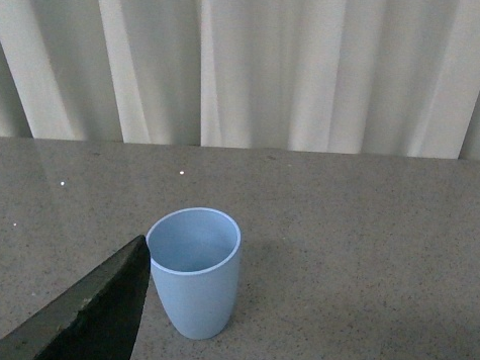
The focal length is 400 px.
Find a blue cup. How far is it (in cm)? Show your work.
Pixel: (194, 243)
Endpoints: (194, 207), (194, 338)
Apparent size = 338 - 207 = 131 px
True size ≈ 11.7 cm
Distance from the camera = focal length · true size / apparent size = 400 · 11.7 / 131 = 35.7 cm
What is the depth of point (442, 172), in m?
0.642
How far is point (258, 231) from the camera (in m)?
0.508
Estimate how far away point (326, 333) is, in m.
0.382
